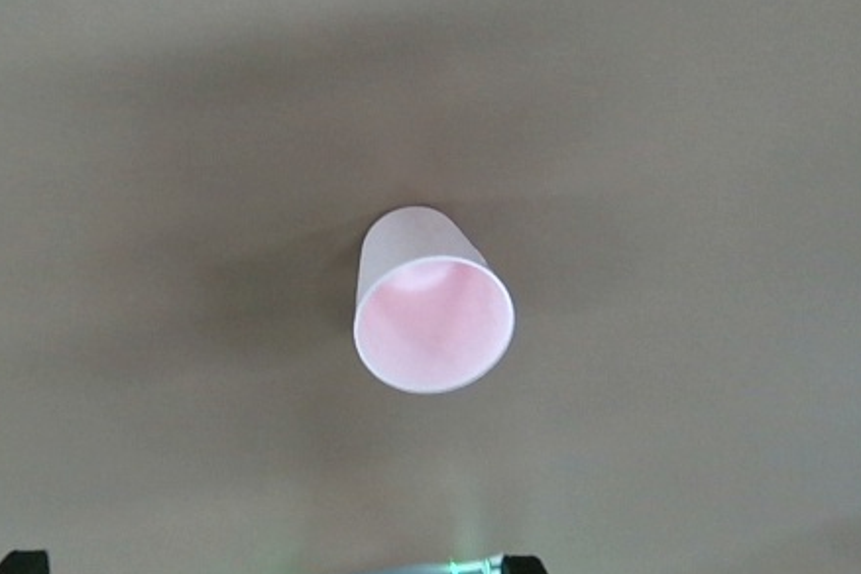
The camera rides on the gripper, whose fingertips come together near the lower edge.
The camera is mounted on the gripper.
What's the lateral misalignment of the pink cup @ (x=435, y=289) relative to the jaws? 7.0 cm right
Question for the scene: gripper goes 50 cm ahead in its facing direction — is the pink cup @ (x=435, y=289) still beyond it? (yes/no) no
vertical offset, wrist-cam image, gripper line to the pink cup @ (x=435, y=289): 3.6 cm up
